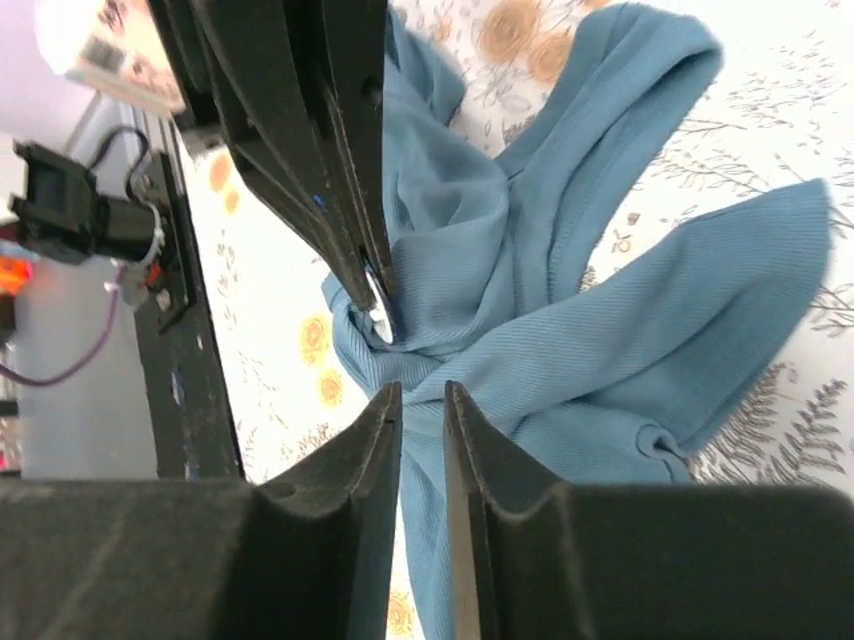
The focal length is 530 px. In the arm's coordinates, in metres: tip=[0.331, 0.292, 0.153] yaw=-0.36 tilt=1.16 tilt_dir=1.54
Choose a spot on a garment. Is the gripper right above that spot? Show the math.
Garment: at (611, 379)
Where the gripper would land: (577, 404)
Error right in the picture: about 0.016 m
Error up in the picture: about 0.011 m
Picture right, in the arm's axes = (cos(yaw), sin(yaw)) = (cos(-0.36), sin(-0.36)) = (0.936, -0.352)
Picture up, in the arm's axes = (-sin(yaw), cos(yaw)) = (0.352, 0.936)
Move = error right * picture right + error up * picture up = 0.016 * (0.936, -0.352) + 0.011 * (0.352, 0.936) = (0.019, 0.005) m
New position = tip + move = (0.331, 0.292) + (0.019, 0.005) = (0.350, 0.297) m
Length of the move = sqrt(0.019^2 + 0.005^2) = 0.01965 m
Lined up (within 0.02 m)? 0.01965 < 0.02, so yes
